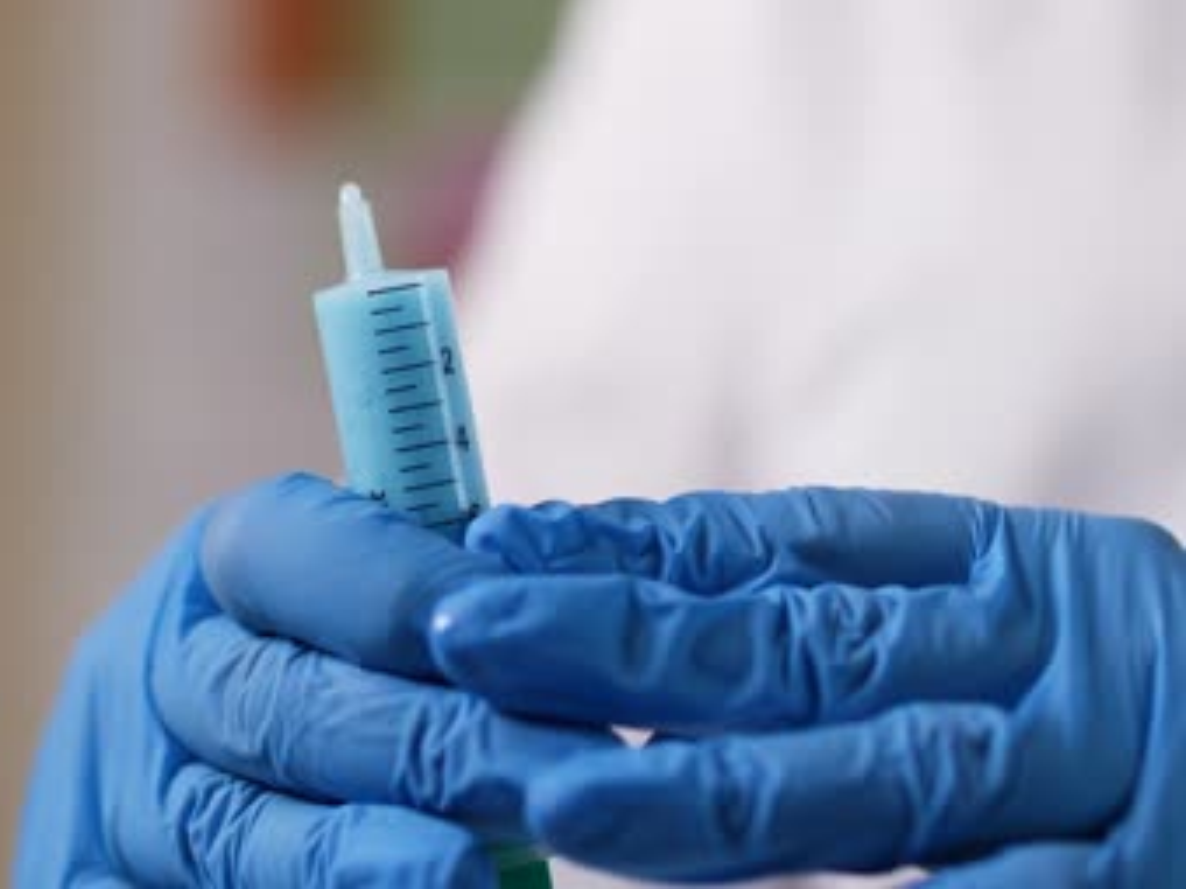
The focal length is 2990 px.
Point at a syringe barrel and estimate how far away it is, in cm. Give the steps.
Pixel: (404, 397)
Endpoints: (369, 278), (446, 533)
Span in the image = sqrt((446 - 369)**2 + (533 - 278)**2) = 266 px
True span ~ 3.5 cm
Distance = focal length * true span / span in the image = 2990 * 3.5 / 266 = 39.3 cm
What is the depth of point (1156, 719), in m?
0.356
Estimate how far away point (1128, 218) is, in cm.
44.4
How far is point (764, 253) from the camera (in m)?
0.491
